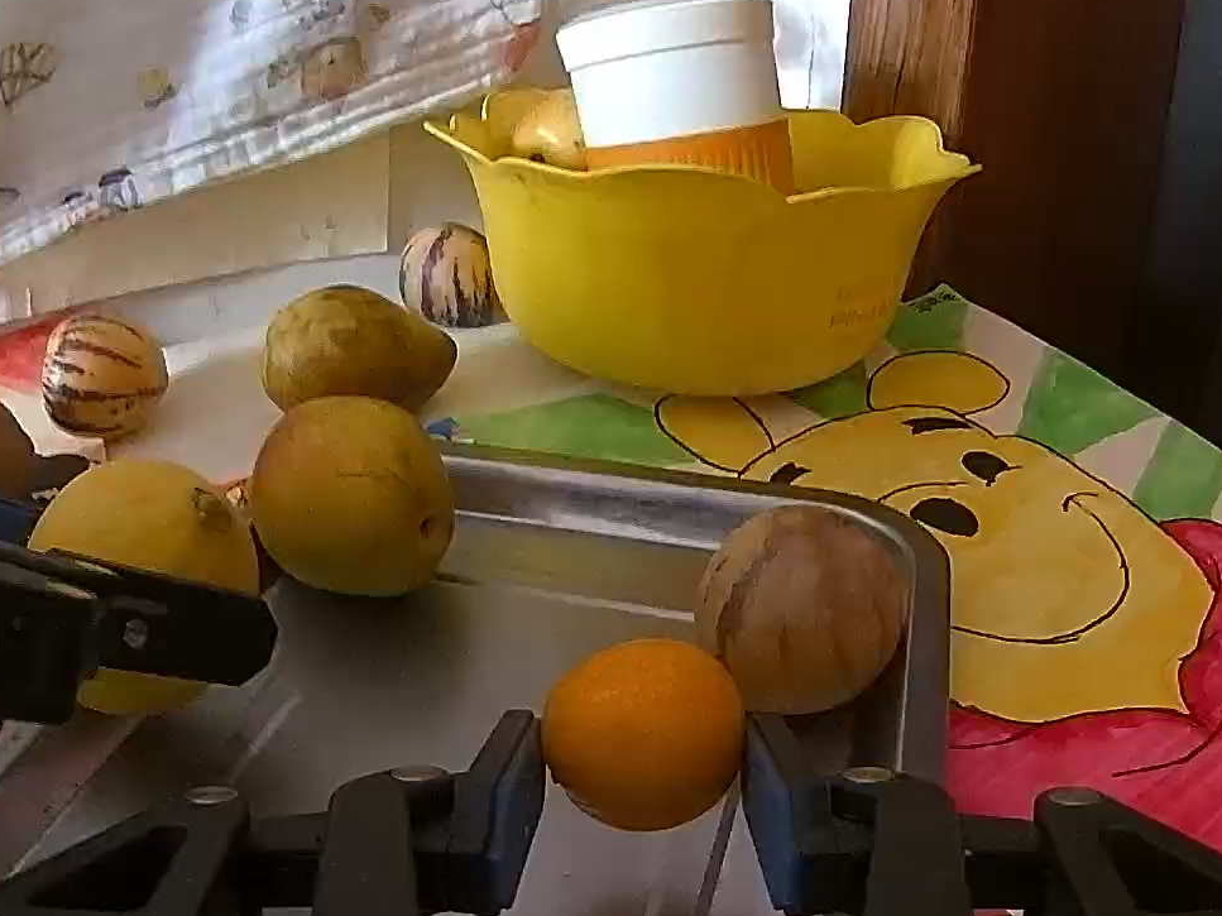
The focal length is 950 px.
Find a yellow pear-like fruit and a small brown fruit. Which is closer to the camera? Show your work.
Yellow pear-like fruit: at (348, 490), depth: about 22.5 cm
Small brown fruit: at (804, 594), depth: about 20.1 cm
Compare the depths: 20.1 < 22.5
Answer: small brown fruit
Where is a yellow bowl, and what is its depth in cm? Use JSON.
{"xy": [648, 274], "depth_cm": 30.9}
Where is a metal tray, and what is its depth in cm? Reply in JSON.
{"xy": [571, 559], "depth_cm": 27.0}
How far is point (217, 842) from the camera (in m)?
0.08
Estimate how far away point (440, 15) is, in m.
0.37
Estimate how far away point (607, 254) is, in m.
0.31
